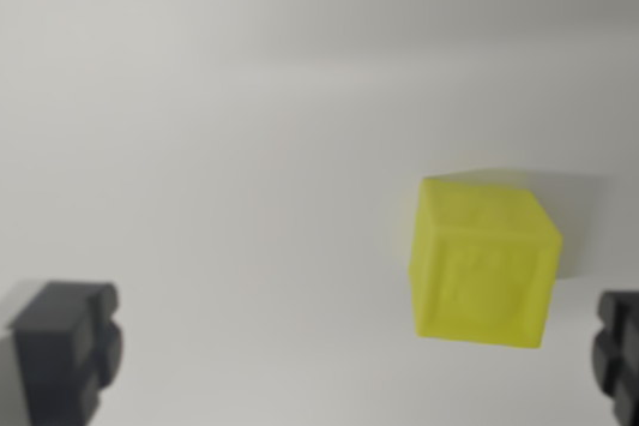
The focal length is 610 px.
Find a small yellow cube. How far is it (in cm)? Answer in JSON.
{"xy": [488, 243], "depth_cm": 25.2}
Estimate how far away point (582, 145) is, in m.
0.292
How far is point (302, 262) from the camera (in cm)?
31.5
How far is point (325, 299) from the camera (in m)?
0.321
